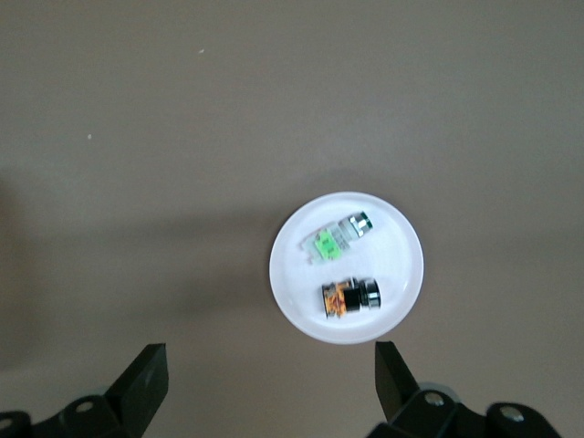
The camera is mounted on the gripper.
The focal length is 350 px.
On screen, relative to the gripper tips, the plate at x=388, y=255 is higher.
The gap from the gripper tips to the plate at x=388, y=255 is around 302 mm.
